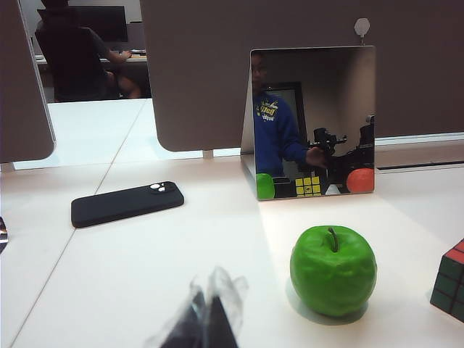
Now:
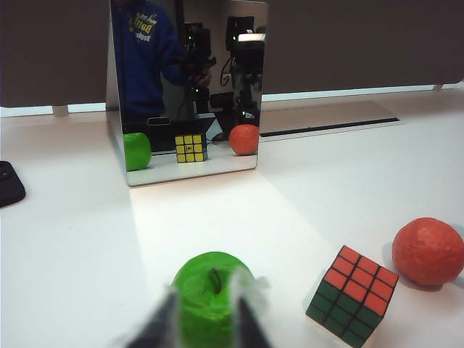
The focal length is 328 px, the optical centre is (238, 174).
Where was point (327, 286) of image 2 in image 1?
[449, 262]
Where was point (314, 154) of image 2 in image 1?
[438, 182]
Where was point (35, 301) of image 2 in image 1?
[189, 263]
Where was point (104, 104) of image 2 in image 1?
[239, 149]
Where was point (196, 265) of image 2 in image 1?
[314, 228]
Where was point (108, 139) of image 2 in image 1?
[242, 171]
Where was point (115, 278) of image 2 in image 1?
[247, 256]
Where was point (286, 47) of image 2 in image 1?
[400, 92]
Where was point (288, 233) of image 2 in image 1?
[409, 240]
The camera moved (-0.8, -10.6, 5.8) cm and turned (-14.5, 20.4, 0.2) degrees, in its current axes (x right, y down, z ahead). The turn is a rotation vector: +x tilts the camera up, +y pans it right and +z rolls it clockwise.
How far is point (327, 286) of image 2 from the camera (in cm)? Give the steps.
In image 1: (449, 262)
Lens distortion: small
Without the rotation = (449, 262) rotated by (14.5, -20.4, -0.2) degrees = (306, 170)
Shift in y = 170 - 286 = -116 px
Pixels from centre = 170 - 174 = -4 px
Depth = (focal length * move down - pixels from centre * move ahead) / shift = (328 * (-10.6) - (-4) * 5.8) / (-116) = (-3476.8 - (-23.2)) / (-116) = -3453.6 / (-116) = 29.8 cm
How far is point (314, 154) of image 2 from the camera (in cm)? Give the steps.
In image 1: (438, 182)
Lens distortion: small
Without the rotation = (438, 182) rotated by (14.5, -20.4, -0.2) degrees = (304, 101)
Shift in y = 101 - 154 = -53 px
Pixels from centre = 101 - 174 = -73 px
Depth = (focal length * move down - pixels from centre * move ahead) / shift = (328 * (-10.6) - (-73) * 5.8) / (-53) = (-3476.8 - (-423.4)) / (-53) = -3053.4 / (-53) = 57.6 cm
